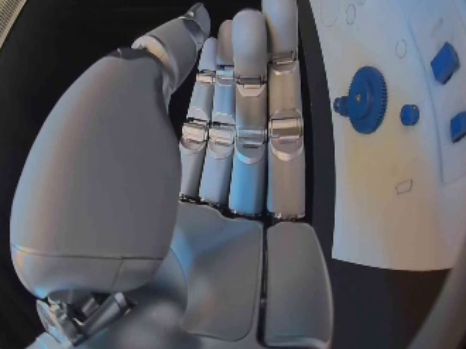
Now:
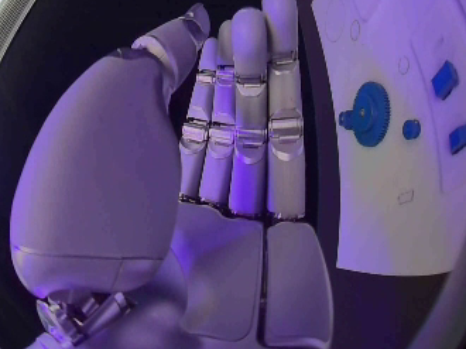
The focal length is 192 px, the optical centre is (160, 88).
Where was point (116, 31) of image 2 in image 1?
[111, 21]
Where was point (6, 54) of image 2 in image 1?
[2, 48]
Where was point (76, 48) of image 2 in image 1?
[72, 39]
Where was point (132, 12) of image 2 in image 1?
[127, 1]
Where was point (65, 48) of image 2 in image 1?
[61, 40]
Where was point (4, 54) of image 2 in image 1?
[1, 48]
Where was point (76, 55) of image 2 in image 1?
[72, 46]
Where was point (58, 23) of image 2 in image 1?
[54, 14]
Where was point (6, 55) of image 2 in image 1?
[2, 49]
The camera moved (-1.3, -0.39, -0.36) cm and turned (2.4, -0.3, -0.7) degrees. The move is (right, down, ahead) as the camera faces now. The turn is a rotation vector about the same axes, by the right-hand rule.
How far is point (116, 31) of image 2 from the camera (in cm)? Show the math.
Same point in image 1: (111, 21)
Lens distortion: too large to triangulate
Estimated depth: about 91.1 cm
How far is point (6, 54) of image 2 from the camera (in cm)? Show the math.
Same point in image 1: (2, 48)
Lens distortion: too large to triangulate
Estimated depth: about 119.0 cm
